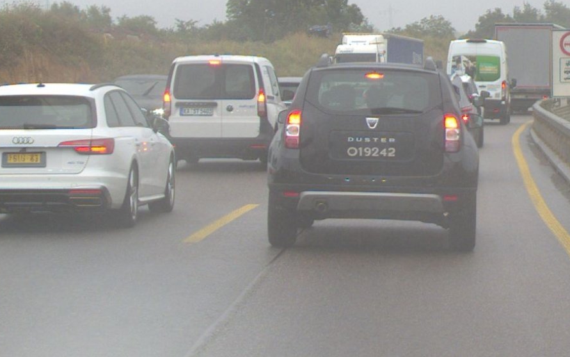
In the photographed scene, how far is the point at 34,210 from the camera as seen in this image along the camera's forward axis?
20412 millimetres

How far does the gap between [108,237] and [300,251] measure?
2752 millimetres

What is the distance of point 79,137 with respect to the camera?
66.6 ft

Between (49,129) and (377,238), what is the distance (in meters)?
3.88

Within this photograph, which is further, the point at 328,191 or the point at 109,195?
the point at 109,195

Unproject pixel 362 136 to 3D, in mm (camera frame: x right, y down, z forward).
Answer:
(639, -341, 18105)

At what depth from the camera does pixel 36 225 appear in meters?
20.3

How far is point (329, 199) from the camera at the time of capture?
59.6 ft

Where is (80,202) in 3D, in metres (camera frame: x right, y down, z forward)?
(-1.87, 0.21, 20.26)

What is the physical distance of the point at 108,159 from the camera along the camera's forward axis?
20.4m

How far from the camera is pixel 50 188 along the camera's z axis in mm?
20296

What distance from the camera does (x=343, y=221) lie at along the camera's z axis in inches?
717

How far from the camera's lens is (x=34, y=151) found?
66.7 feet

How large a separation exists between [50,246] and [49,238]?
0.12m

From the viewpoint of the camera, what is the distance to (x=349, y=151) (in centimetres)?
1811

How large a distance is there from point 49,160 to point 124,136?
715 millimetres

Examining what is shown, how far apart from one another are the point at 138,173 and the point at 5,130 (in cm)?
130

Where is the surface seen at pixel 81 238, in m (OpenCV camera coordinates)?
(-1.87, 0.54, 20.32)

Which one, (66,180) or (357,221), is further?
(66,180)

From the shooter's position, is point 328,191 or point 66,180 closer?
point 328,191

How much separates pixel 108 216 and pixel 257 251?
2.58 meters
